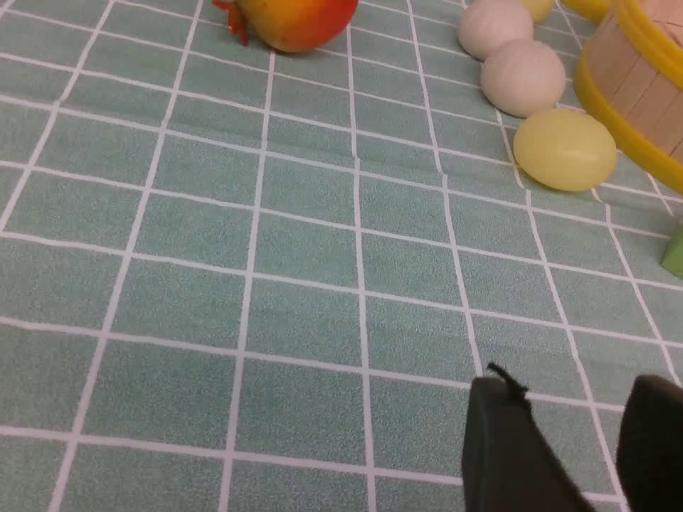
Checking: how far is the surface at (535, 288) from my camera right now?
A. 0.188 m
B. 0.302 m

B

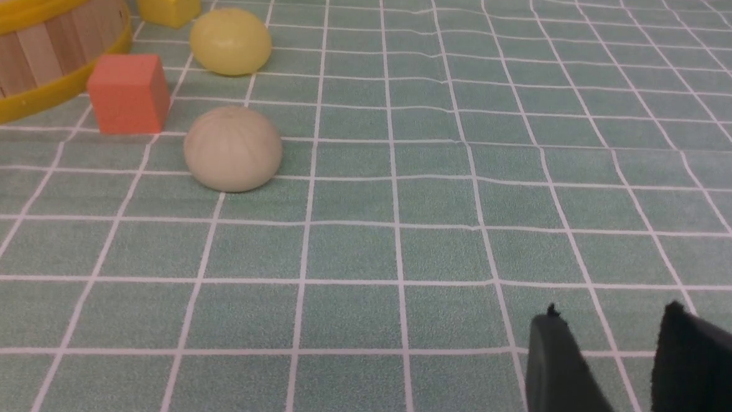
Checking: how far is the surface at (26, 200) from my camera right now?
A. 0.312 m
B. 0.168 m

A

